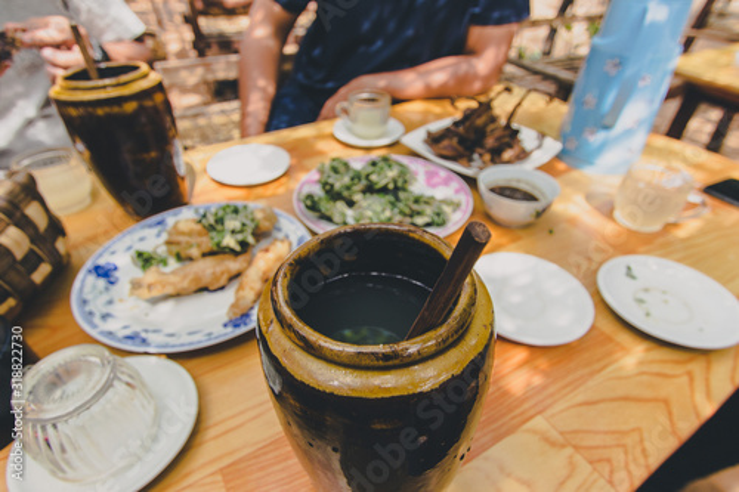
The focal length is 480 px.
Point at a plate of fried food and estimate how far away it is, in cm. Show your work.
Position in the image: (184, 277)
Edges: (77, 321), (305, 229)
Size in pixels = sqrt((305 - 77)**2 + (321 - 229)**2) = 246 px
Real size ~ 25.4 cm
Distance = focal length * real size / size in pixels = 480 * 25.4 / 246 = 49.6 cm
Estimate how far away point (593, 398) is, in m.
0.404
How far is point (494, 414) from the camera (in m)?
0.395
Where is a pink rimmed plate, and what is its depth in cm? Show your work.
Position in the image: (421, 185)
Edges: (293, 195), (469, 189)
Size in pixels = sqrt((469 - 293)**2 + (195 - 189)**2) = 176 px
Real size ~ 24.2 cm
Distance = focal length * real size / size in pixels = 480 * 24.2 / 176 = 66.0 cm
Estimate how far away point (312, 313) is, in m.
0.314
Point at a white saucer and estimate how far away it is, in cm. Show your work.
Position in the image: (161, 446)
Edges: (11, 491), (197, 390)
Size in pixels = sqrt((197 - 11)**2 + (491 - 390)**2) = 212 px
Real size ~ 16.8 cm
Distance = focal length * real size / size in pixels = 480 * 16.8 / 212 = 38.0 cm
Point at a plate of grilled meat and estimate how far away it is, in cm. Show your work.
Position in the image: (481, 142)
Edges: (401, 139), (560, 145)
Size in pixels = sqrt((560 - 401)**2 + (145 - 139)**2) = 159 px
Real size ~ 23.8 cm
Distance = focal length * real size / size in pixels = 480 * 23.8 / 159 = 71.8 cm
